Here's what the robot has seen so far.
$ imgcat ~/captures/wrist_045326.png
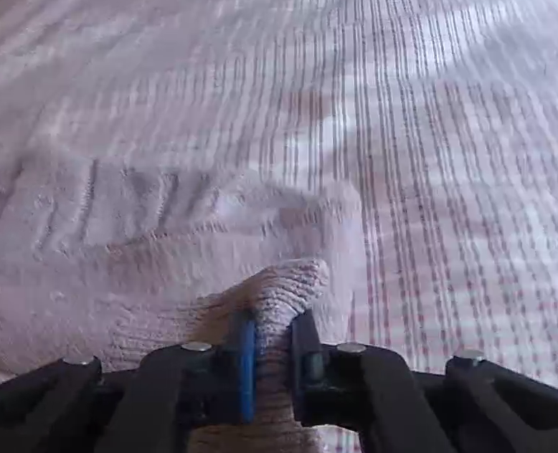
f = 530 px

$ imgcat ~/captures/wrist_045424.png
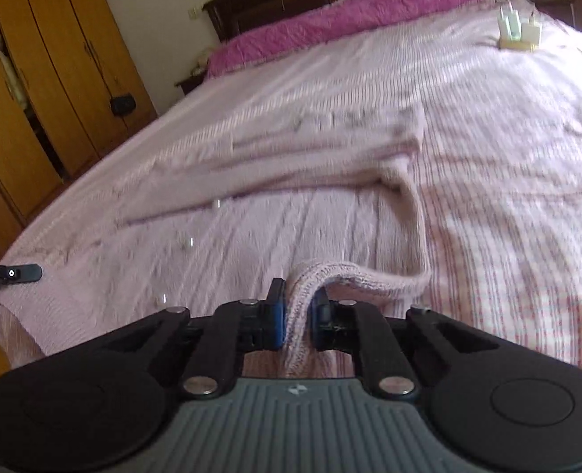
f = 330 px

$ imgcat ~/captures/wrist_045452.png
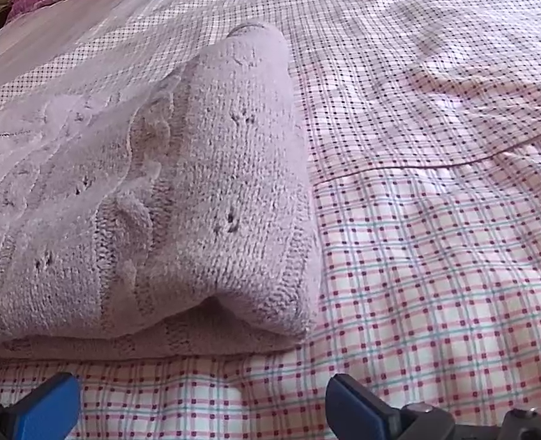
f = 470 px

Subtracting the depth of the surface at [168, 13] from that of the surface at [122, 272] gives -17.6 inches.
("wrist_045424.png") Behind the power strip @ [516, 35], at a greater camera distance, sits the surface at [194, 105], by 24.2 inches.
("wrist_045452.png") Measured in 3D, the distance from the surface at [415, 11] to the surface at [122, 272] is 15.4 inches.
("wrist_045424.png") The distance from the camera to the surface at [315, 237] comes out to 11.3 inches.
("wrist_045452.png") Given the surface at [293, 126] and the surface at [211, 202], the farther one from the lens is the surface at [293, 126].
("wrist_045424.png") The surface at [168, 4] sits 79.6 inches from the camera.
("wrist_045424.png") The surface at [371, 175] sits 12.4 inches from the camera.
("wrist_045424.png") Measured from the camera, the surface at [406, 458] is 1.7 inches away.
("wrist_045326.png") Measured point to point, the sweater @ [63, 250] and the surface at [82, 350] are 2.6 inches apart.
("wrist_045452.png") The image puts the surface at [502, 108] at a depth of 10.3 inches.
